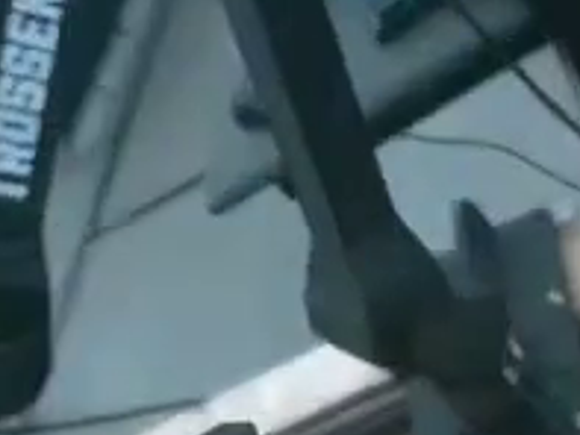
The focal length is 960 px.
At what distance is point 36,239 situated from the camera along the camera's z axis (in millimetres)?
404

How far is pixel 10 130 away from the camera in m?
0.396

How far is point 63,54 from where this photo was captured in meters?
0.404

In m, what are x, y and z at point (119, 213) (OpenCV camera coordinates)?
(-0.565, -0.008, 3.447)

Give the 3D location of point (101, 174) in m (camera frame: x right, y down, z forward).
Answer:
(-0.680, -0.151, 3.778)

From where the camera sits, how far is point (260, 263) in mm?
2672

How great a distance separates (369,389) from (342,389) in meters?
0.030

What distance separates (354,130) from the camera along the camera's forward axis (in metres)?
0.482

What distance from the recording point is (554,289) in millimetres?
603

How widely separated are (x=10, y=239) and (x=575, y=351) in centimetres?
32.5

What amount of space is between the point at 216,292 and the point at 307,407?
2018 mm

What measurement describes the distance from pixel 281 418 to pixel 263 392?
0.138 ft

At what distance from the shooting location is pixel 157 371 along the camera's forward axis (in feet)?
8.589

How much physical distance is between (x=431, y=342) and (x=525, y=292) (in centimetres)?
14.2

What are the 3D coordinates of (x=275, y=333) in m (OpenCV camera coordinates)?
(-0.029, 0.290, 2.403)

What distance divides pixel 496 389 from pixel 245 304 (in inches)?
80.85

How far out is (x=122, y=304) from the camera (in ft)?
9.881

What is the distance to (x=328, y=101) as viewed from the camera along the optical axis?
18.58 inches
